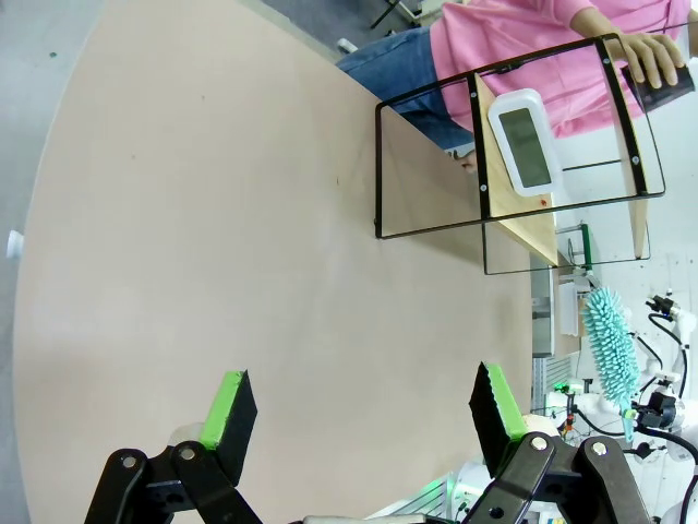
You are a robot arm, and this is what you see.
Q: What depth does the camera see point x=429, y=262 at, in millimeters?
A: It's roughly 620 mm from the lens.
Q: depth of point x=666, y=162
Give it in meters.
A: Point x=666, y=162 sits about 2.127 m away.
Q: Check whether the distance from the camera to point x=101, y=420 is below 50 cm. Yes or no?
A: Yes
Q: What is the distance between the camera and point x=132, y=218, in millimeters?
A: Close to 255 mm.
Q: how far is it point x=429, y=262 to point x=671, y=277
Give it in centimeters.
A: ~273.6 cm
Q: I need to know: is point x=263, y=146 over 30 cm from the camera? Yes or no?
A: Yes
